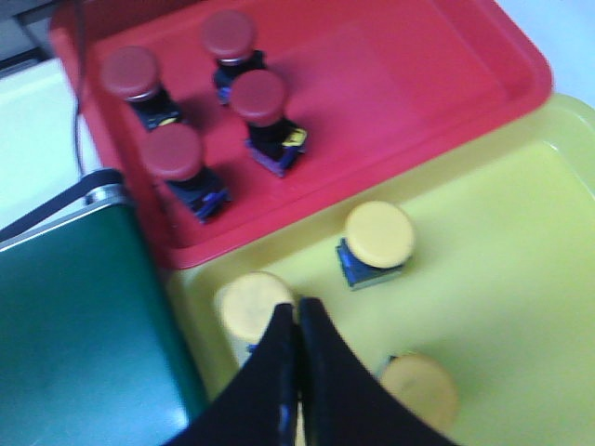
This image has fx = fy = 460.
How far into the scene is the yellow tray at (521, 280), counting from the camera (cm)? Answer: approx. 31.3cm
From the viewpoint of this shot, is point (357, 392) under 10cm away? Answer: yep
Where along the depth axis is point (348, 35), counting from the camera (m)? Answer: approx. 0.397m
